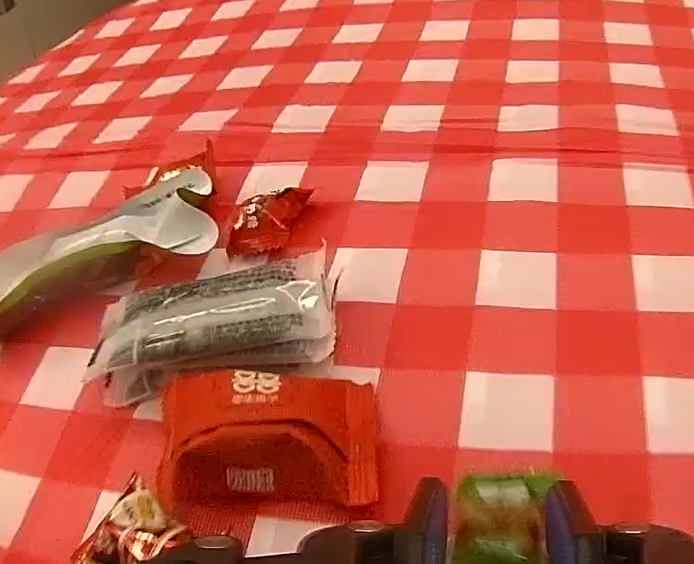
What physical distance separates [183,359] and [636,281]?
0.502 feet

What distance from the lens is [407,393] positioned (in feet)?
0.689

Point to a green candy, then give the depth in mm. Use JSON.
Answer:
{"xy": [500, 530], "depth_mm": 121}

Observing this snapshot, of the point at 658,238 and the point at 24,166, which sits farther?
the point at 24,166

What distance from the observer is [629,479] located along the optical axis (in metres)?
0.173

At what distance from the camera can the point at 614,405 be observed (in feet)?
0.627

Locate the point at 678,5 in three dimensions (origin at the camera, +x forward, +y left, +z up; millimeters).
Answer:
(390, -206, 186)

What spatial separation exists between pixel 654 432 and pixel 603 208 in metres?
0.103

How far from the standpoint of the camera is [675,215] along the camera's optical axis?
0.244 meters

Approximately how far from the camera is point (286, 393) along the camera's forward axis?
19.1 centimetres

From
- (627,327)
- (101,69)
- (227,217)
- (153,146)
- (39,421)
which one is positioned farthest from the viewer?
(101,69)

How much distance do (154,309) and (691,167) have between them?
218 millimetres

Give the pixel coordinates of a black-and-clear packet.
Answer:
[220,315]

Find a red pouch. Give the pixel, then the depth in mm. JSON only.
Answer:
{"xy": [271, 441], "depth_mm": 181}

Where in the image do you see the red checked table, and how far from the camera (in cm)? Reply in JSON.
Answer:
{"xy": [545, 134], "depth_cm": 29.6}

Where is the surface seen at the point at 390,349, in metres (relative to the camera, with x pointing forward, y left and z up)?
(0.224, -0.014, -0.022)

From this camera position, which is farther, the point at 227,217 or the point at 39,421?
the point at 227,217

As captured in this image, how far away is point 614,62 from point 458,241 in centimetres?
16.7

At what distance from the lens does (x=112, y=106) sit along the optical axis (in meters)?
0.402

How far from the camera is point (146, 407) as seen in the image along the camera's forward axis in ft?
0.741

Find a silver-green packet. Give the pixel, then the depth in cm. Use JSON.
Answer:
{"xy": [99, 255], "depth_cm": 26.1}

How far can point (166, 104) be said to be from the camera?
385 mm
